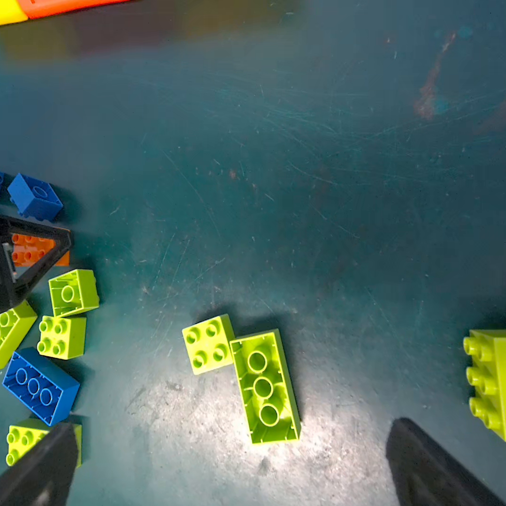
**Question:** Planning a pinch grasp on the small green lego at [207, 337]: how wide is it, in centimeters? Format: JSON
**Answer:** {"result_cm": 3.5}

